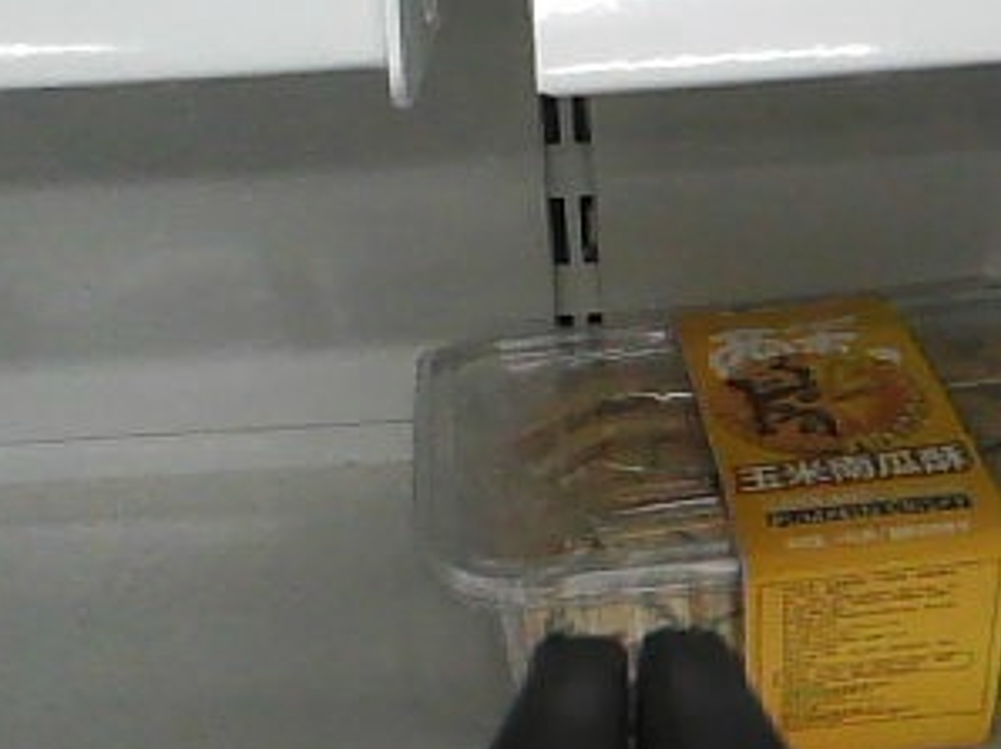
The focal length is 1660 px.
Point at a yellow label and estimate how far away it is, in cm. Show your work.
Position in the image: (871, 512)
Edge pixels: (739, 548), (996, 493)
Apparent size = √((996 − 739)² + (548 − 493)²) = 263 px
Actual size ≈ 7.1 cm
Distance = focal length × actual size ÷ apparent size = 1660 × 7.1 ÷ 263 = 44.8 cm
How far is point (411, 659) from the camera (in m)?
0.550
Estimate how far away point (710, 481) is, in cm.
46.3
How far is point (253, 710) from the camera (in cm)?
53.1
